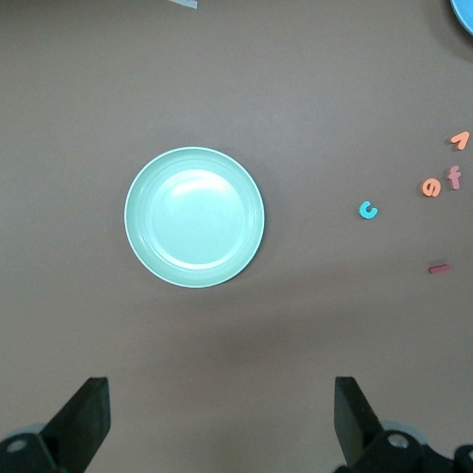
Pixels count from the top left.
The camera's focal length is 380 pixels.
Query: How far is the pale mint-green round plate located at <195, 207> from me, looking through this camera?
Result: Around 0.552 m.
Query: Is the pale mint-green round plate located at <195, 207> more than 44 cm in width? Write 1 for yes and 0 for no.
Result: 0
